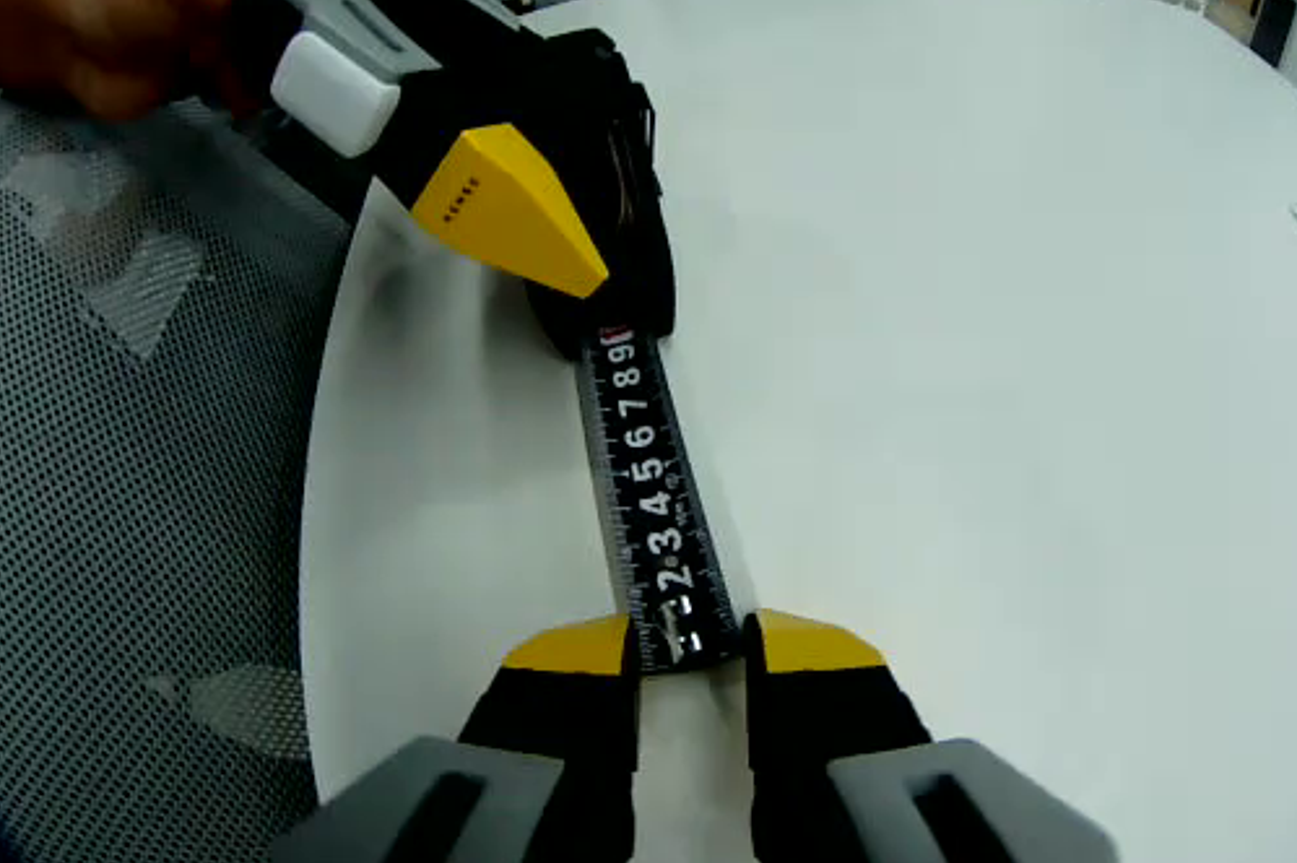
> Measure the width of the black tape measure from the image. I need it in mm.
24mm.
